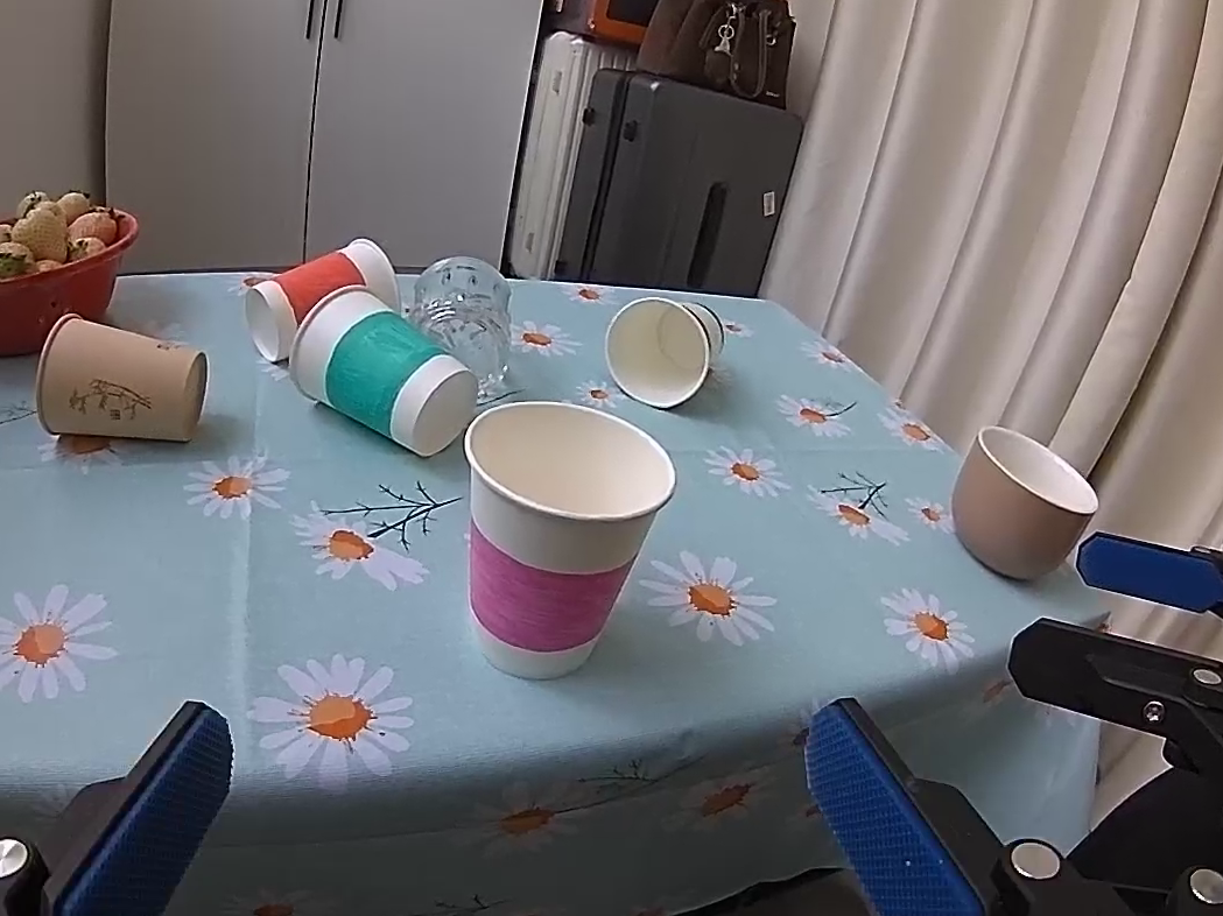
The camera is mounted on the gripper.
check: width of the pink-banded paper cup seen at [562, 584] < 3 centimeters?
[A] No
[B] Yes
A
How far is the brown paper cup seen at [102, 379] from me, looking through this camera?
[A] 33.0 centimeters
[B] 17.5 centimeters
A
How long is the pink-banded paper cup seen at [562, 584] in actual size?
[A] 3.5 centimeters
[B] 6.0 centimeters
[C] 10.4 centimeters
C
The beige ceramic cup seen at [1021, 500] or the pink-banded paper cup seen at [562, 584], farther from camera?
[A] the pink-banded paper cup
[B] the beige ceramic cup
B
